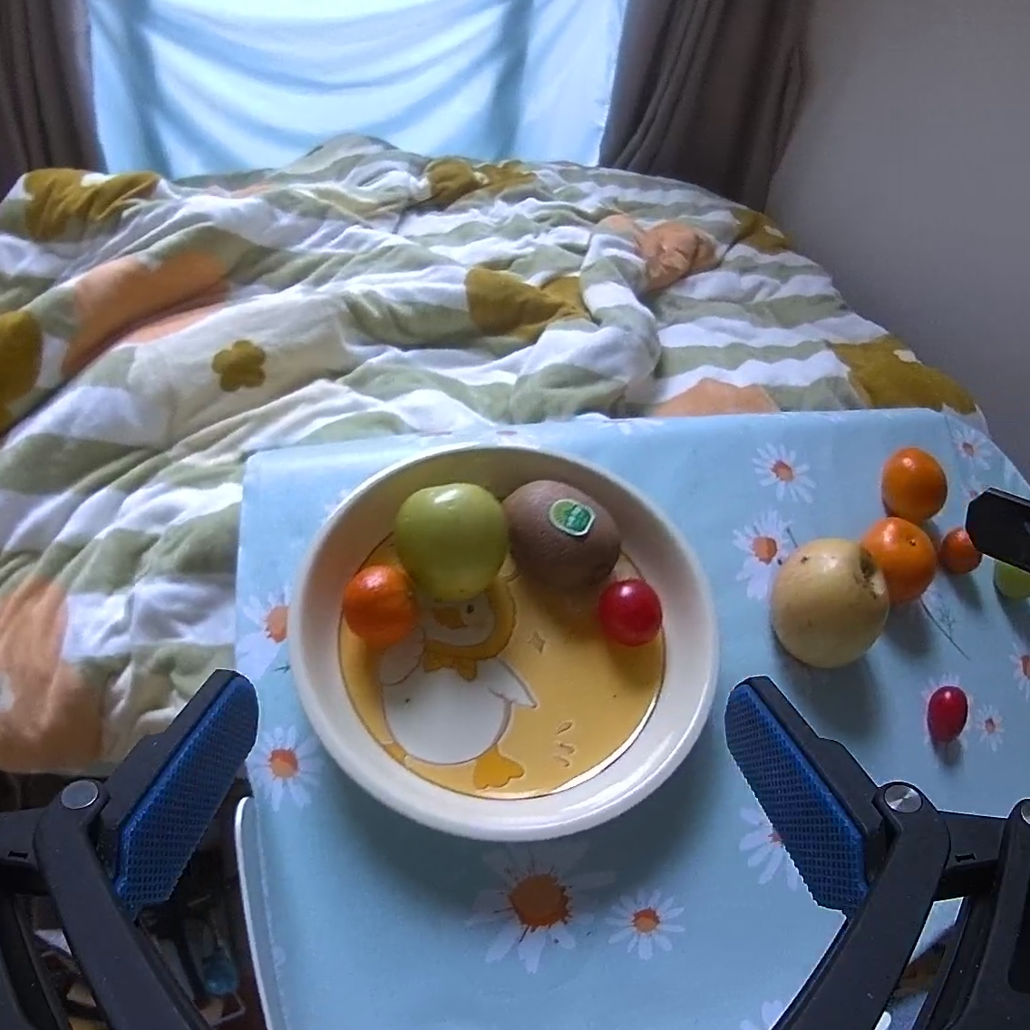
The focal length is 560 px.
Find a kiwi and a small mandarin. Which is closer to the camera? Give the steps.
Kiwi: at (559, 537), depth ≈ 26.6 cm
Small mandarin: at (378, 605), depth ≈ 23.9 cm
Comparison: 23.9 < 26.6
Closer: small mandarin
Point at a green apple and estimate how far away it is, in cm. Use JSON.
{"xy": [451, 539], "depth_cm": 24.8}
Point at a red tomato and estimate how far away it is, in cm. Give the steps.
Position in the image: (630, 612)
Edge pixels: (625, 578), (635, 646)
Apparent size = √((635 - 625)² + (646 - 578)²) = 69 px
Physical size ≈ 3.4 cm
Depth = focal length × physical size / apparent size = 560 × 3.4 / 69 = 27.6 cm
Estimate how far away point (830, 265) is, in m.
1.054
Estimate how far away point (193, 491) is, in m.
0.523
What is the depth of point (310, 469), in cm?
32.8
